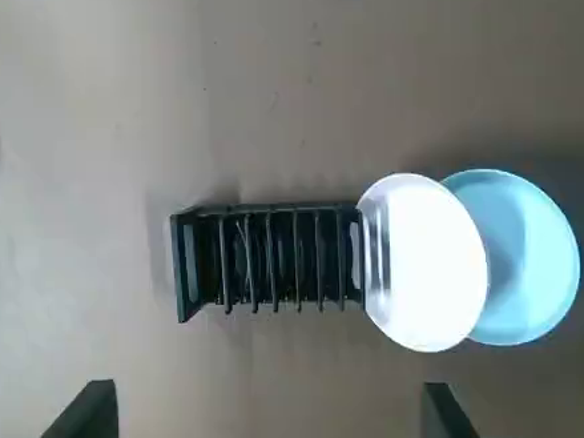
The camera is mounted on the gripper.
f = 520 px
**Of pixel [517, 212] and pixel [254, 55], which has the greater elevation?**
pixel [517, 212]

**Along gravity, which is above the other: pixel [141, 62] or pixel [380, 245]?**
pixel [380, 245]

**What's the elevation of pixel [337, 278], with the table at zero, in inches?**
1.5

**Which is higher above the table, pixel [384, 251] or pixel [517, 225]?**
pixel [517, 225]

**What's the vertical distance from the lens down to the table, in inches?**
24.2

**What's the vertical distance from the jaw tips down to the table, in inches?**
18.4

